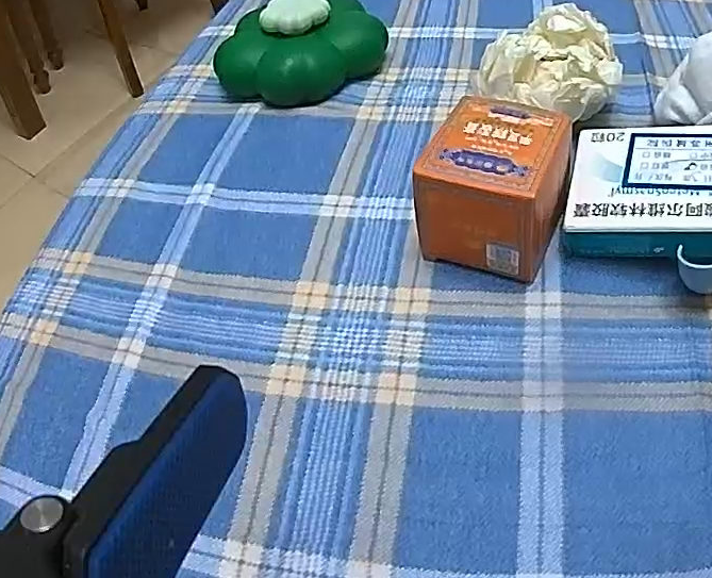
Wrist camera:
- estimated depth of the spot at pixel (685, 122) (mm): 252
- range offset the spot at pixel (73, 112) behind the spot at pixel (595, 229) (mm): 1252
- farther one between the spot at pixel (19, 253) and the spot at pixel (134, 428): spot at pixel (19, 253)
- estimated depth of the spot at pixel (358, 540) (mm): 185
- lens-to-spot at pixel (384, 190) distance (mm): 279
